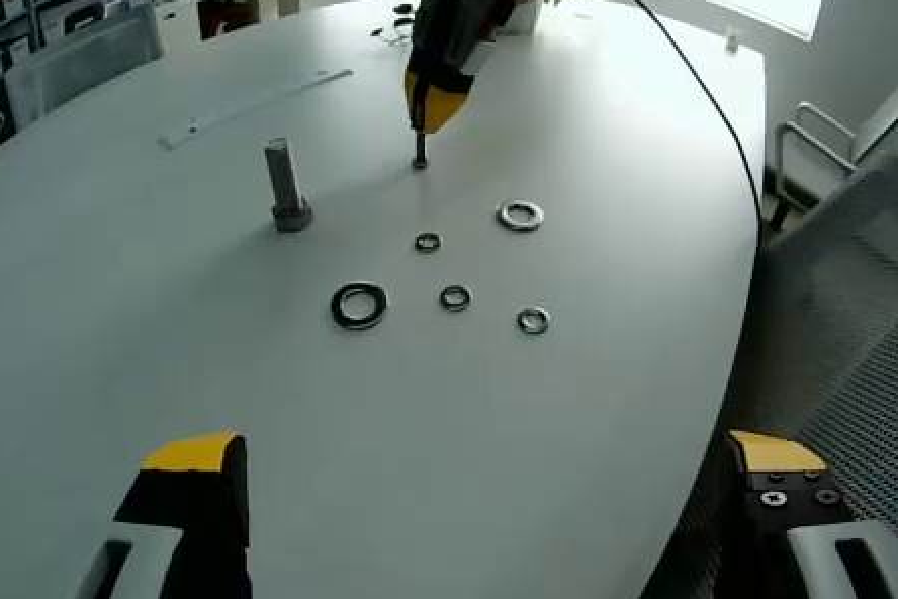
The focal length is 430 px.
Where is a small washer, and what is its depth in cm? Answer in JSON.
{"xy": [358, 288], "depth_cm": 25.7}
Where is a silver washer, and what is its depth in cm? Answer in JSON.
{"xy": [534, 318], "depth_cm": 25.0}
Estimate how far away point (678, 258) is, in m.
0.30
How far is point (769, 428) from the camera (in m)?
0.19
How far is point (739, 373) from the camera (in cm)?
23.0
